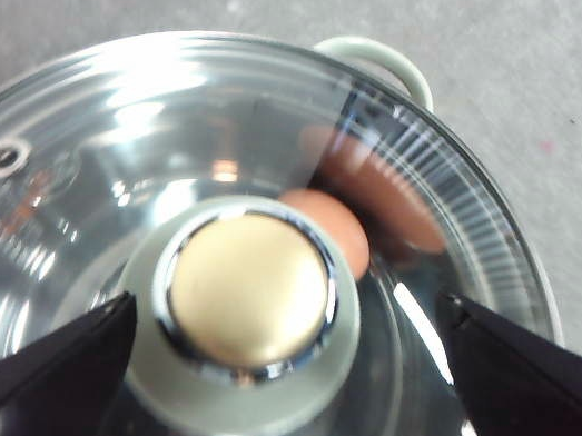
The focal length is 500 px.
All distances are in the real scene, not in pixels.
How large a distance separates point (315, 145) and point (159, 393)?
0.139m

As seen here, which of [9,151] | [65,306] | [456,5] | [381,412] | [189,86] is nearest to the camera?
[9,151]

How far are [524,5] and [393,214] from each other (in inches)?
12.45

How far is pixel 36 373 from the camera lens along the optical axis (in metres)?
0.089

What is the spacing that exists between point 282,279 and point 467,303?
4.5cm

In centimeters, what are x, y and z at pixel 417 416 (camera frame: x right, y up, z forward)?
(6.0, -9.4, 24.4)

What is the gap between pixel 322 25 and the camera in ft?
1.307

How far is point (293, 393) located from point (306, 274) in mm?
34

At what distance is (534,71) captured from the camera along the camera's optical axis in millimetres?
418

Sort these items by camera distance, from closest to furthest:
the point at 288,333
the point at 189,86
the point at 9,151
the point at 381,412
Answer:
1. the point at 288,333
2. the point at 9,151
3. the point at 189,86
4. the point at 381,412

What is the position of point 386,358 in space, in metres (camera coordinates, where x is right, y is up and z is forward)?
(0.049, -0.073, 0.264)

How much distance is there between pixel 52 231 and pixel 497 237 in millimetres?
187

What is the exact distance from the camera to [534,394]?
92 millimetres

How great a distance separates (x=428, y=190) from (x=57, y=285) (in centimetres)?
17.2

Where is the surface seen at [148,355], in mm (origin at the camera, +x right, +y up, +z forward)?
(-37, -36, 133)

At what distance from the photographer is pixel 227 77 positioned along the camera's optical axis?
217 millimetres

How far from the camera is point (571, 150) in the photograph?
39.7 cm

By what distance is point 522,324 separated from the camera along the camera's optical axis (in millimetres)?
203

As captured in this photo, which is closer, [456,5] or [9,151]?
[9,151]

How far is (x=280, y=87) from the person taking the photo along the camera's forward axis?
0.222 m

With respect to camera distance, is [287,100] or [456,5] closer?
[287,100]

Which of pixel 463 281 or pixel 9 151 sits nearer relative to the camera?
pixel 9 151

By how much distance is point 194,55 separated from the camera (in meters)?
0.213
